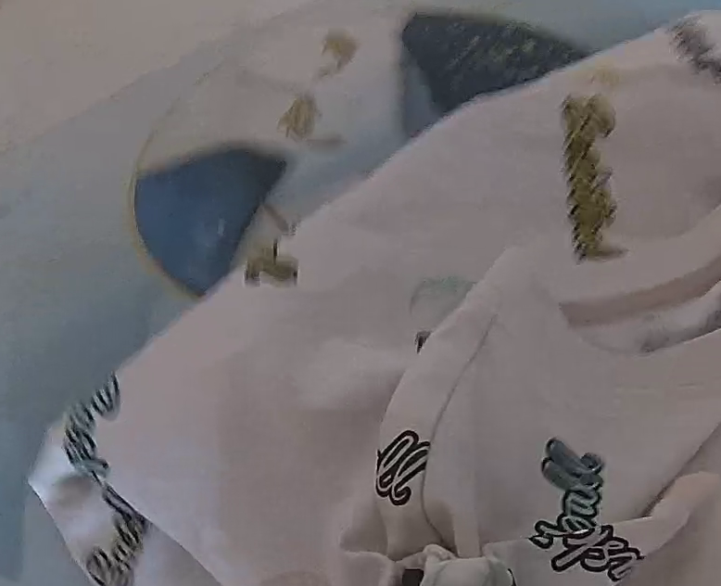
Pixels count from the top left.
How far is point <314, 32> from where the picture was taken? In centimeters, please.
36.6 cm.
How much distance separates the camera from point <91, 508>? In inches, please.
7.0 in.
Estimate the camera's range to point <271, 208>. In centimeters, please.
27.8 cm.
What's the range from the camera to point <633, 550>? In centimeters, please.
15.3 cm.
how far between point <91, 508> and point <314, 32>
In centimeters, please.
28.1 cm.
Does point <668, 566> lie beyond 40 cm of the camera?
No.
